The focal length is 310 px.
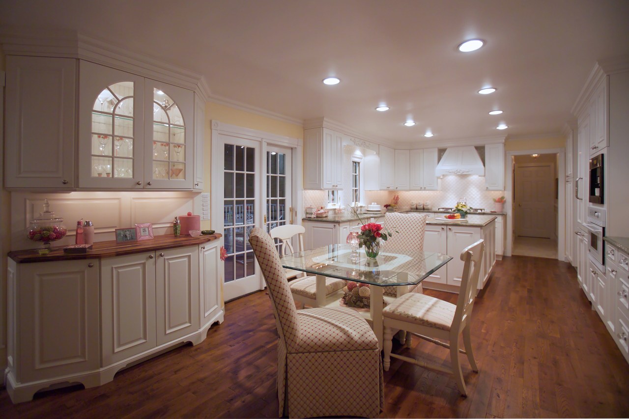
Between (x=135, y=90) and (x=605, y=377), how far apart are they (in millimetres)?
4176

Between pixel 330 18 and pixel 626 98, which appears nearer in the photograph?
pixel 330 18

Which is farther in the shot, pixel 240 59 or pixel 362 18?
pixel 240 59

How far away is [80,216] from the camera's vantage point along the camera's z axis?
2.53 m

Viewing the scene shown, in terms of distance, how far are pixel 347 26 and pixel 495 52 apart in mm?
1311

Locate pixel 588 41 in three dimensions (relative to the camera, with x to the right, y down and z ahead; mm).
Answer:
(2099, -1285, 2367)

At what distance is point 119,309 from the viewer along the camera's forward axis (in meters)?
2.27

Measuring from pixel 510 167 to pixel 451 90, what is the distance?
4086mm

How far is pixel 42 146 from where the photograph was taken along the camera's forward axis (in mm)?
2211

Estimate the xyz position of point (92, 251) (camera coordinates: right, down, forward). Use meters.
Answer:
(-1.58, 0.30, 2.20)

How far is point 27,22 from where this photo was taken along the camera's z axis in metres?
2.03

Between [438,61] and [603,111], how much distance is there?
170cm

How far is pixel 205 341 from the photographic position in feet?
9.16

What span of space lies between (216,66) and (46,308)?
228 centimetres

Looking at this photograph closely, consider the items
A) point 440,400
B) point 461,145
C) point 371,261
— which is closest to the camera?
point 440,400

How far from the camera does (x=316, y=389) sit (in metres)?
1.77

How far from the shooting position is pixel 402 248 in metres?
3.38

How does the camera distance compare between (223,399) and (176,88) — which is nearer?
(223,399)

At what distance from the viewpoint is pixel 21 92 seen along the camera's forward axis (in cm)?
215

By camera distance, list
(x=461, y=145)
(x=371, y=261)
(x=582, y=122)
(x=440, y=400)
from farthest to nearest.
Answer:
1. (x=461, y=145)
2. (x=582, y=122)
3. (x=371, y=261)
4. (x=440, y=400)

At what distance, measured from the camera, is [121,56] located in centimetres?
245

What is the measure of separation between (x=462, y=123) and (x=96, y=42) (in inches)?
198

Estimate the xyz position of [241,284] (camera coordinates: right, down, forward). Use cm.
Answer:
(-94, 97, 399)
